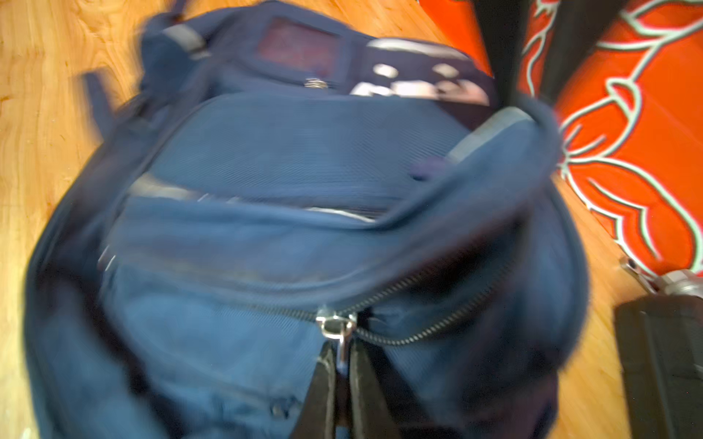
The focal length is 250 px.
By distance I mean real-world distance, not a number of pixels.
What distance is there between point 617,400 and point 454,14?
0.597 metres

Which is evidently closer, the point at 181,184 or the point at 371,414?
the point at 371,414

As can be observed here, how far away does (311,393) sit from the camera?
0.221ft

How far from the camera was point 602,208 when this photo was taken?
0.380 metres

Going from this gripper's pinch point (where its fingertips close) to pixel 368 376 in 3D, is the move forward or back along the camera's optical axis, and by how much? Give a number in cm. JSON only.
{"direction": "back", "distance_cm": 2.2}

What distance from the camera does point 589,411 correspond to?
0.240m

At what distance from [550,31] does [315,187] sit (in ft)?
0.310

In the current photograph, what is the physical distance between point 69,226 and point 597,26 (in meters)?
0.261

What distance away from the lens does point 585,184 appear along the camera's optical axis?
391 mm

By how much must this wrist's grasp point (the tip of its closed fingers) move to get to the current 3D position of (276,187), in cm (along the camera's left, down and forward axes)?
(3.2, -6.2, 2.8)

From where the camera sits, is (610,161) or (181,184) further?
(610,161)

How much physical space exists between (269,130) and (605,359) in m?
0.402

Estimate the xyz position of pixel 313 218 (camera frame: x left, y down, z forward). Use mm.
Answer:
(13, 3, 106)

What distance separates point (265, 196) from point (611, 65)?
0.489m

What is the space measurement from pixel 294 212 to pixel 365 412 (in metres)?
0.070

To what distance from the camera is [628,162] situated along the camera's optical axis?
13.57 inches

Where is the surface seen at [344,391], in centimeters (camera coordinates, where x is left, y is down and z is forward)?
(0.0, 5.0, 7.3)

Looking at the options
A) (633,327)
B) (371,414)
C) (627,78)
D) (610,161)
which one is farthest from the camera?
(610,161)

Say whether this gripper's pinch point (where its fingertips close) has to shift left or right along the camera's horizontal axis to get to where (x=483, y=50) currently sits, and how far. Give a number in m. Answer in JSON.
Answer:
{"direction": "right", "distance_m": 0.047}

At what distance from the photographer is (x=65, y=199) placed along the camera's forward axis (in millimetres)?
169

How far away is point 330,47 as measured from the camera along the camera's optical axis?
0.272 metres

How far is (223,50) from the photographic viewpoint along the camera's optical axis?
232 mm

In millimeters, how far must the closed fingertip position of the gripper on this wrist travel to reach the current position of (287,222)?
53

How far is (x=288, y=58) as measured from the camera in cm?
24.6

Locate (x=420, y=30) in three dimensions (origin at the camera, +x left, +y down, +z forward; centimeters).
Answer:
(-15.1, -33.1, 47.8)

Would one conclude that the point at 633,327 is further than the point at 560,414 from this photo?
Yes

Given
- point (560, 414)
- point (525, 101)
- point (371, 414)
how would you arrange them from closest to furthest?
point (371, 414), point (525, 101), point (560, 414)
